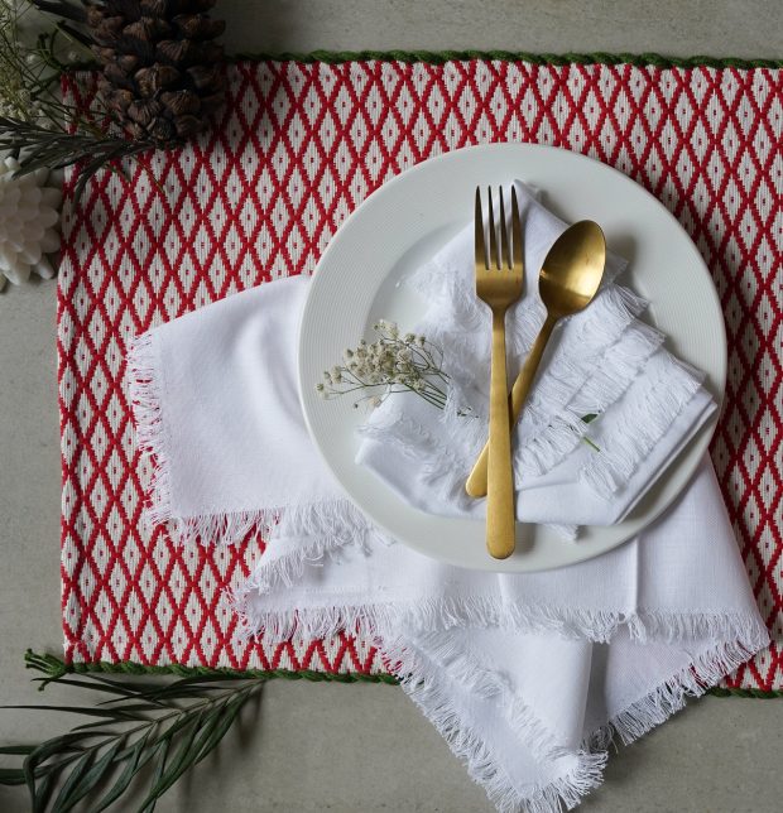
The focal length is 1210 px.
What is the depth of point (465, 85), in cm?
72.2
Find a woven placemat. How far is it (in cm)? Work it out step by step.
Position in the image: (286, 229)
Edges: (63, 436), (781, 123)
Apparent size = sqrt((781 - 63)**2 + (436 - 123)**2) = 783 px
Physical size ~ 47.0 cm
Distance = focal length * physical size / apparent size = 1210 * 47.0 / 783 = 72.6 cm
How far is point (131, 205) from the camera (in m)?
0.736
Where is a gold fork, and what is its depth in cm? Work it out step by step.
Position in the image: (500, 429)
Edges: (500, 189), (500, 558)
Apparent size = 558 - 189 = 369 px
Physical size ~ 20.0 cm
Distance = focal length * physical size / apparent size = 1210 * 20.0 / 369 = 65.6 cm
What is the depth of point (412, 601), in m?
0.694
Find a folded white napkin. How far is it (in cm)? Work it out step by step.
Position in the image: (555, 404)
Edges: (388, 399), (714, 407)
Apparent size = sqrt((714 - 388)**2 + (407 - 399)**2) = 326 px
Physical size ~ 17.7 cm
Distance = focal length * physical size / apparent size = 1210 * 17.7 / 326 = 65.7 cm
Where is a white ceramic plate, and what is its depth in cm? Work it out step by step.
Position in the image: (416, 239)
Edges: (310, 428), (677, 224)
Apparent size = sqrt((677 - 310)**2 + (428 - 224)**2) = 420 px
Physical size ~ 23.4 cm
Distance = focal length * physical size / apparent size = 1210 * 23.4 / 420 = 67.4 cm
